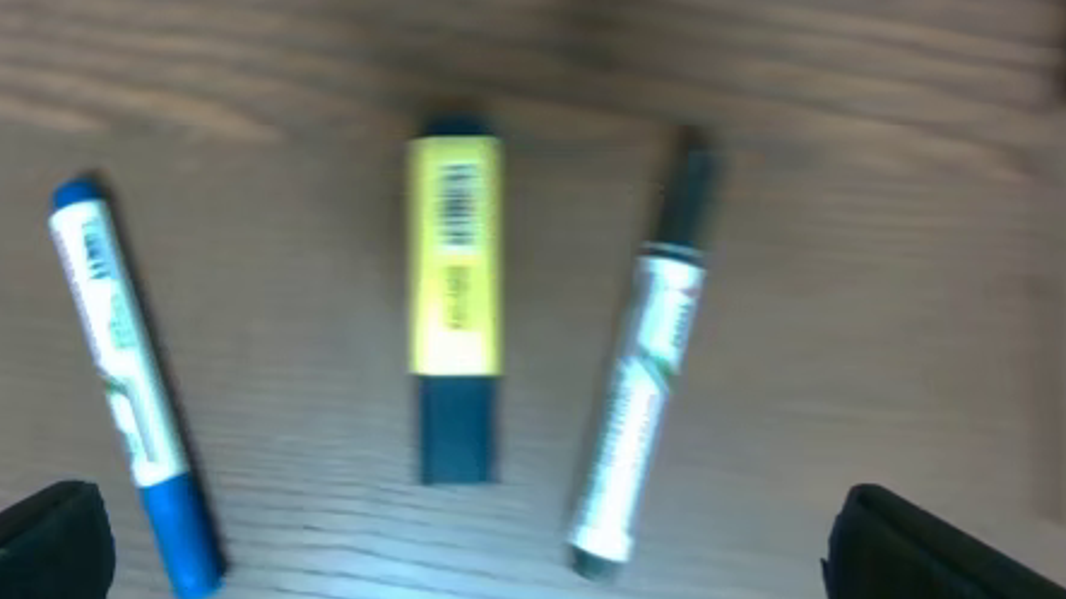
Side to side, the width of the yellow highlighter is about 27 millimetres.
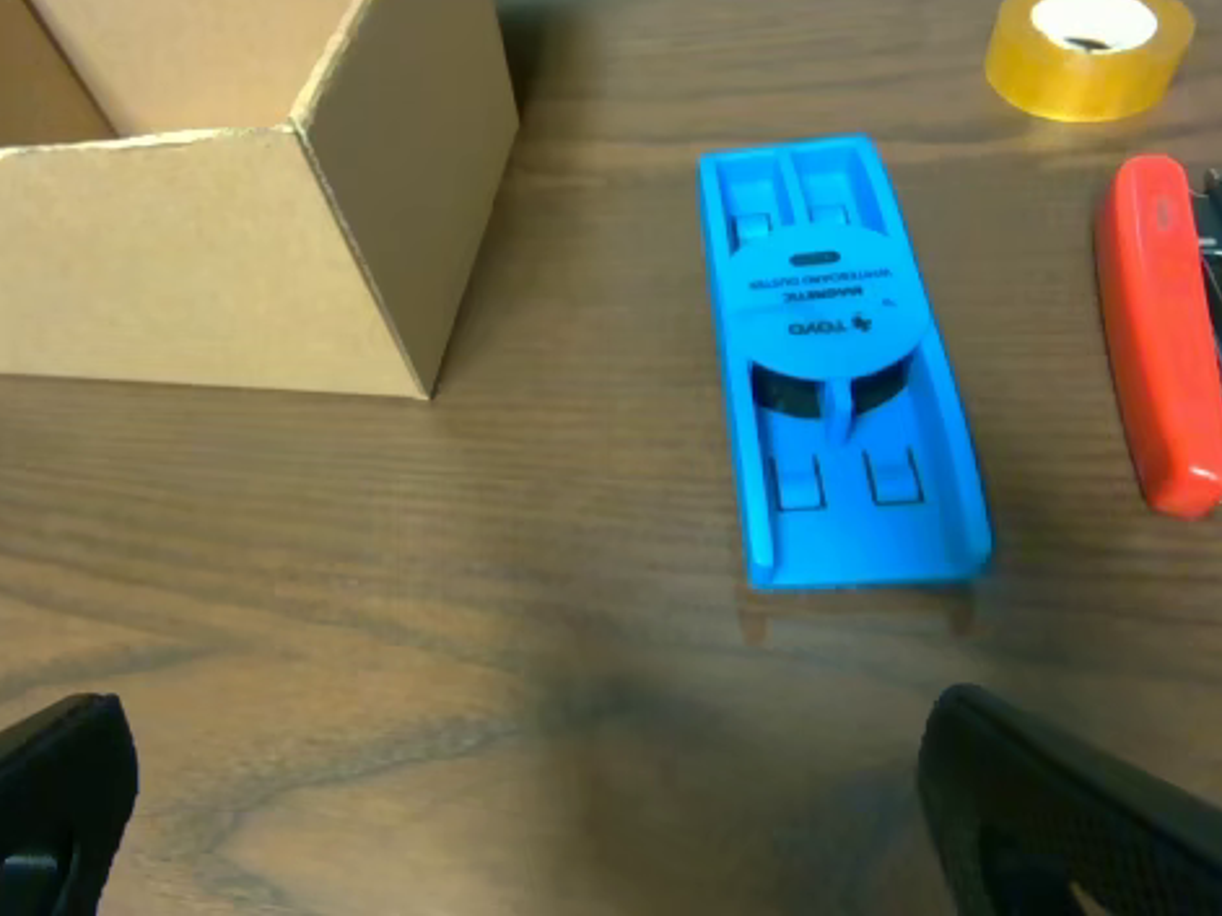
Side to side, the width of the blue case is about 53 millimetres.
